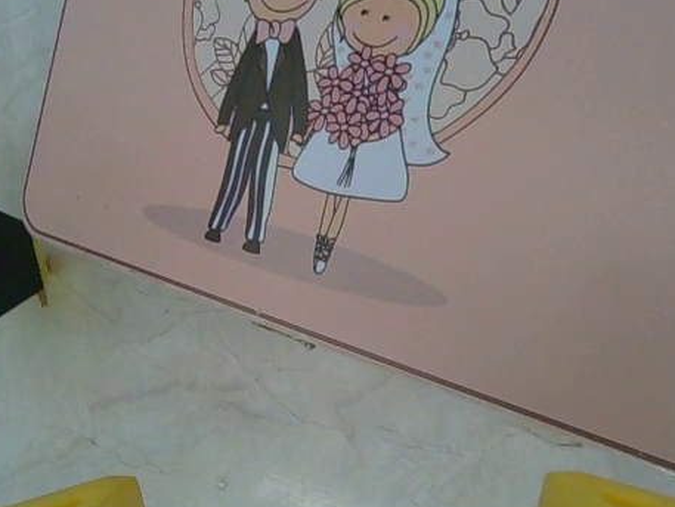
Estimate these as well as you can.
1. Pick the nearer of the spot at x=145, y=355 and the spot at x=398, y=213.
the spot at x=398, y=213
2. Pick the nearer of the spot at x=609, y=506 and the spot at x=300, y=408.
the spot at x=609, y=506
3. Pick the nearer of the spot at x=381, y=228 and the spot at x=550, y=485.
the spot at x=550, y=485
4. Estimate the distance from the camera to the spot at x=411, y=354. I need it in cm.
14.6 cm
